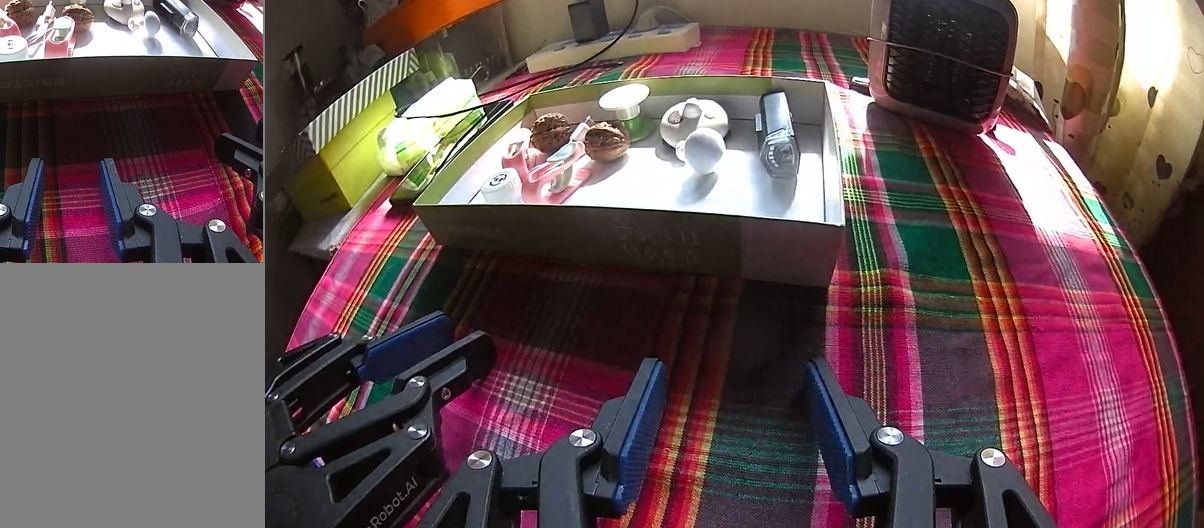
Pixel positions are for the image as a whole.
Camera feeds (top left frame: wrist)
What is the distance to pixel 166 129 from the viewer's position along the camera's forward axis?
15.8 cm

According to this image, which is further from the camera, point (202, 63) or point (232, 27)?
point (232, 27)

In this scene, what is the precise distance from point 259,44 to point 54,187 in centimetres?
31.1

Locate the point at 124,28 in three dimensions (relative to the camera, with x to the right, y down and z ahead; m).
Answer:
(-0.004, -0.102, 0.216)

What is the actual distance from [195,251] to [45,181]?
0.09 m

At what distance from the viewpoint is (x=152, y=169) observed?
0.458 feet

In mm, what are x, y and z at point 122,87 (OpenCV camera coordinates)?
(-6, -29, 155)

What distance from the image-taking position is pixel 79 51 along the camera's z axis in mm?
183

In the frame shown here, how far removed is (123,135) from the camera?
0.488ft

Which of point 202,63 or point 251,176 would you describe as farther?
point 202,63

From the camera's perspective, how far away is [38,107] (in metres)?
0.14

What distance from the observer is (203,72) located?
6.52 inches

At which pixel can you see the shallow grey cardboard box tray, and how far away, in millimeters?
[91, 80], 141 millimeters

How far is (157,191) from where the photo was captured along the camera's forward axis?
0.434 ft

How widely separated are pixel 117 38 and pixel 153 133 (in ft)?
0.34

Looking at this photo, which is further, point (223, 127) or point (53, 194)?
point (223, 127)

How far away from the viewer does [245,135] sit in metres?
0.17
